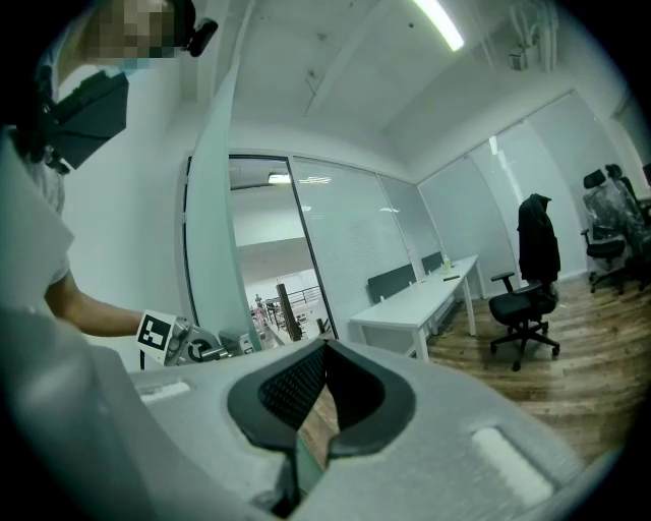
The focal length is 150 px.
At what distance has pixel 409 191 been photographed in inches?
88.06

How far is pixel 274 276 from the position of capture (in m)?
2.94

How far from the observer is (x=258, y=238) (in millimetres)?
2797

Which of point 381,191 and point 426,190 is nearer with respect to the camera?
point 381,191

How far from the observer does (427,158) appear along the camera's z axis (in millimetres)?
2132

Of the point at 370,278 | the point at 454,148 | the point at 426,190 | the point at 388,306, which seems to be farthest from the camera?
the point at 426,190

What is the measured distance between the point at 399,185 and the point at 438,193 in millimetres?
801

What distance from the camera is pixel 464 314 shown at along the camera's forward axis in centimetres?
162.7

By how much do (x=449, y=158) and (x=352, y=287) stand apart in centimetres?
266.1

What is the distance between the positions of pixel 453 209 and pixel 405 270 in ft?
5.24

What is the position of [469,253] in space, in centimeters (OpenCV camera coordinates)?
(225.0, -10.0, 192.9)

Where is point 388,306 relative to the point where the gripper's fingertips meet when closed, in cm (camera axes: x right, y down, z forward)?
(47.1, 30.8, 100.8)

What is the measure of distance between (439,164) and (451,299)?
7.443 feet

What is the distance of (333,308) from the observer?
3.673 ft

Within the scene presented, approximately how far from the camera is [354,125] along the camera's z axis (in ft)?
6.91

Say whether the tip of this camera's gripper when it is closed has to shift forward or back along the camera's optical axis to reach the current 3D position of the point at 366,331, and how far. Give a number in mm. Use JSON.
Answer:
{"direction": "forward", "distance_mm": 1078}

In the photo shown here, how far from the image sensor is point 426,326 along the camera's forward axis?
161.0cm

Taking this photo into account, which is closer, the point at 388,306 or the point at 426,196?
the point at 388,306

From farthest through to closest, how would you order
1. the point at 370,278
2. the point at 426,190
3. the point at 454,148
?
1. the point at 426,190
2. the point at 454,148
3. the point at 370,278

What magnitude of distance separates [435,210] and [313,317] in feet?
11.34

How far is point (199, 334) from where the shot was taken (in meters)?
0.24

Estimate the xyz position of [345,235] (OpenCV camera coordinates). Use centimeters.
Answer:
(15.4, -22.0, 135.4)

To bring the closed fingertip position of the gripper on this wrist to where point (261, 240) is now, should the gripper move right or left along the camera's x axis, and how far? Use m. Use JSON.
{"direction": "left", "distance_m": 1.273}

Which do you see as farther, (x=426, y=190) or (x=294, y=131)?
(x=426, y=190)

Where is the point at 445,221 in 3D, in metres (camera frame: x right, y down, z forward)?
(1.990, -0.662, 2.200)

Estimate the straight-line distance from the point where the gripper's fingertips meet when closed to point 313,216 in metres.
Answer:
1.22

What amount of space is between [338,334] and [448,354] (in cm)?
114.2
